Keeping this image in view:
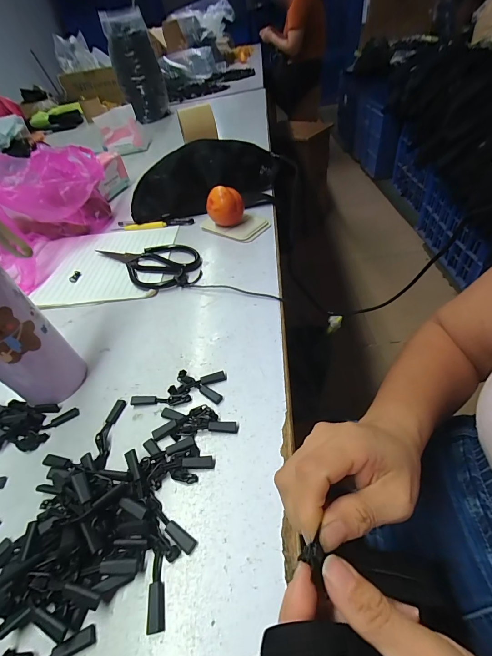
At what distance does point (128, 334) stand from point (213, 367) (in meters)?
0.127

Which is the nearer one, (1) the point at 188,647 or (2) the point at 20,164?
(1) the point at 188,647

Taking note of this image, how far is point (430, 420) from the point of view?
0.785ft

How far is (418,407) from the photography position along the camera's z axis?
24.5 cm

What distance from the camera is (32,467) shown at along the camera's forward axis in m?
0.265

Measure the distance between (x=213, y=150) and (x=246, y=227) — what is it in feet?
0.573

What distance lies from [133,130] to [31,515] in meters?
0.950

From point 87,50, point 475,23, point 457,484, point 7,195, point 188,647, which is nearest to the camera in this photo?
point 188,647

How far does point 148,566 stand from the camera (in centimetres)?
20.6

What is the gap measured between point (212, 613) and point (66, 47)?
208.9 cm

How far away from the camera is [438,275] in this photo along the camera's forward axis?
1.488 m

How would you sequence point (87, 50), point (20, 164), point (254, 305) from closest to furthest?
point (254, 305), point (20, 164), point (87, 50)

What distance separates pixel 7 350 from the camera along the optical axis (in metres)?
0.253

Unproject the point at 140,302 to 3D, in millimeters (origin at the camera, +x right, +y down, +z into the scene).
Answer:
(-140, -34, 405)

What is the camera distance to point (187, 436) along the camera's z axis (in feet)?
0.856

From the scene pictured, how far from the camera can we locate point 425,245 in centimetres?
166.7

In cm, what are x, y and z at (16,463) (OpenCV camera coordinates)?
(-20.3, 12.0, 27.0)

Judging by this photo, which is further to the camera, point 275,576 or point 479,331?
point 479,331

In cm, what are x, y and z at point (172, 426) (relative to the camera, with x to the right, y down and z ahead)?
(-6.4, 8.6, 26.6)

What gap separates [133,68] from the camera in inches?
40.51

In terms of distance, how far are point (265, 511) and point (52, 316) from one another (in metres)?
0.365

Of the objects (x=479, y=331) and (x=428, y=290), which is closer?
(x=479, y=331)

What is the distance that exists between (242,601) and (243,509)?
4.9cm
